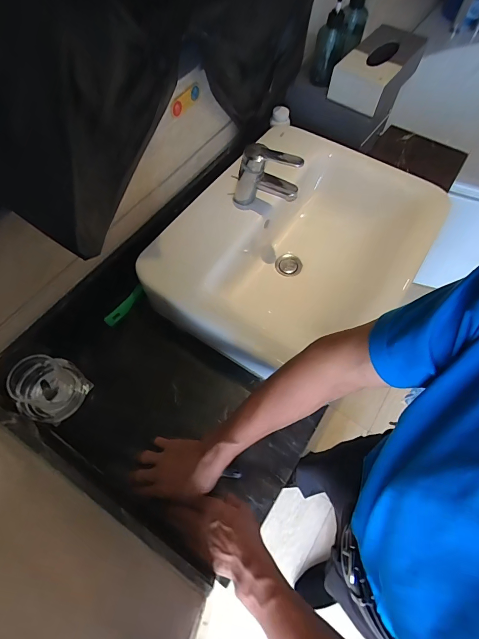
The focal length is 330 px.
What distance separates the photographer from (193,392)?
0.61 meters

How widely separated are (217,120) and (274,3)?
7.80 inches

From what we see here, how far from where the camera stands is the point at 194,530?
0.45m

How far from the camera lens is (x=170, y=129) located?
1.890ft

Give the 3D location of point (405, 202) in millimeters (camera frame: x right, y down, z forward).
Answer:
(336, -236, 670)

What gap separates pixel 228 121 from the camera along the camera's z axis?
670 mm

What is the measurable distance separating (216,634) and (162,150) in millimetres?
1358

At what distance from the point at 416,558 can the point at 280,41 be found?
853 mm

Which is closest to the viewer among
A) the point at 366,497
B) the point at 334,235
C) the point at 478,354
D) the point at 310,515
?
the point at 478,354

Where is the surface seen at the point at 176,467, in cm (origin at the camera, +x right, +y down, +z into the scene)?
(-9.0, 21.0, 46.9)

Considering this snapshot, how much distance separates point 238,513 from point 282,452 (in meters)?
0.14

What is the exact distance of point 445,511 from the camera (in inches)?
9.02

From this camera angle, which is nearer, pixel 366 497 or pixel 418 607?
pixel 418 607

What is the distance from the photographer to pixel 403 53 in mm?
758

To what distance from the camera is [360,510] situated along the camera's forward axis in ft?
1.14

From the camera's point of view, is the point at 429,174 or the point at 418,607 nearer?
the point at 418,607

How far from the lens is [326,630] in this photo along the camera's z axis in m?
0.32

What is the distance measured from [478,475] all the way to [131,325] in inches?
23.49

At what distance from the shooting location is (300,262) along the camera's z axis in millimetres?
773

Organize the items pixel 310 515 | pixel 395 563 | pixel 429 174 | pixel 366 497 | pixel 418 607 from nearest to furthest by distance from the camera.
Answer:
1. pixel 418 607
2. pixel 395 563
3. pixel 366 497
4. pixel 429 174
5. pixel 310 515

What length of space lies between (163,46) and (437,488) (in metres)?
0.54

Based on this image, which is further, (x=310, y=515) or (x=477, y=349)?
(x=310, y=515)

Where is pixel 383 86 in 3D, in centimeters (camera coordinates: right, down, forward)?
(31.3, -50.6, 71.8)
